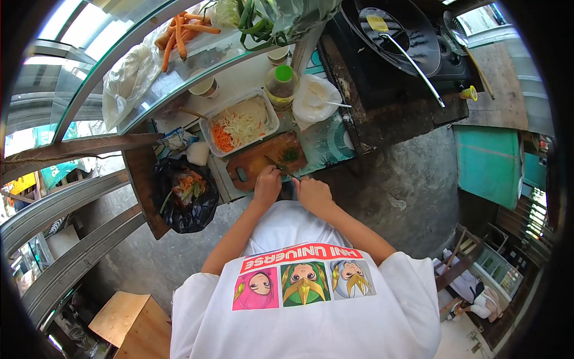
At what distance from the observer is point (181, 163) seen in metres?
0.506

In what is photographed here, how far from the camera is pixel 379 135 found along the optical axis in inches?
20.54

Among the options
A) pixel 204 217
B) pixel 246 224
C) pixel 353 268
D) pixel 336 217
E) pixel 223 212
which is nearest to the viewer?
pixel 353 268

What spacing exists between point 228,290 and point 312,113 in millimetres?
428

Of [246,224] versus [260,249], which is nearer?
[260,249]

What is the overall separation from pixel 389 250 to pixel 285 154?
38.4cm

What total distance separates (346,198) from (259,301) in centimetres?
126.8

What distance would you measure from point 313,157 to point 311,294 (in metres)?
0.411

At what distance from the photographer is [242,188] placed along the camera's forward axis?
1.825 ft

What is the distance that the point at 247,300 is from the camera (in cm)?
21.3

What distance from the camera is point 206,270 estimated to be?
345 millimetres

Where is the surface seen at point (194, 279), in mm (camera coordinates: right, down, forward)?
(-163, 181, 290)

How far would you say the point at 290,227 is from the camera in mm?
429

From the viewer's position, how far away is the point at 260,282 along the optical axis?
0.240 metres

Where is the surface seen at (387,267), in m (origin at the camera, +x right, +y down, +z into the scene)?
(0.209, 0.161, 0.288)

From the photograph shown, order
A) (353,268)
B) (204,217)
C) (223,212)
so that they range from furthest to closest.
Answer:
(223,212), (204,217), (353,268)

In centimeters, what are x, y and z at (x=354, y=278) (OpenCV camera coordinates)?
(10.7, 13.4, 22.2)

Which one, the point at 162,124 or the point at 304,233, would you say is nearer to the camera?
the point at 304,233

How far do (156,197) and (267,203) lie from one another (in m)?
0.347

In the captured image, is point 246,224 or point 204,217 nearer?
point 246,224

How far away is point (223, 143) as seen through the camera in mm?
506

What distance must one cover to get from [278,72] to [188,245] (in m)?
1.619

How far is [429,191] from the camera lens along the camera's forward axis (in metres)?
1.359
